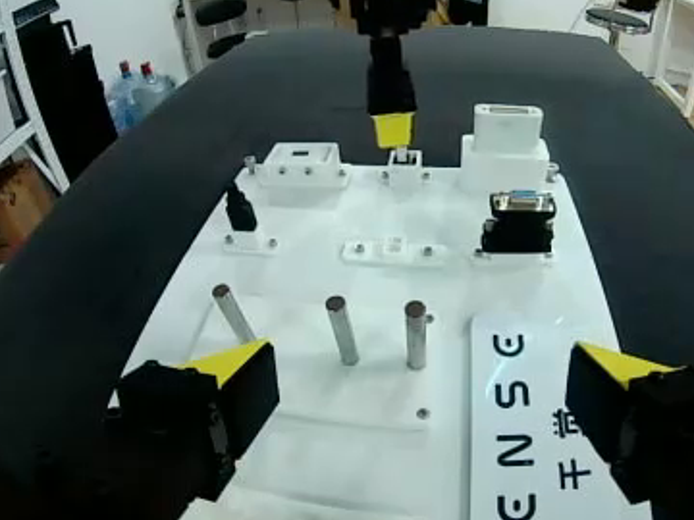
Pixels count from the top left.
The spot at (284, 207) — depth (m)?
0.281 m
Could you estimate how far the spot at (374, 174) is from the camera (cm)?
29.6 cm
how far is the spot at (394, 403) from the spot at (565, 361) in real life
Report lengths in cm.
8.0 cm
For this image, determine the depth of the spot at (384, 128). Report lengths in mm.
224 mm
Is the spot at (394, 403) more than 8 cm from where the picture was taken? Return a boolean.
True
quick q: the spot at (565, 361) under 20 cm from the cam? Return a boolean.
True
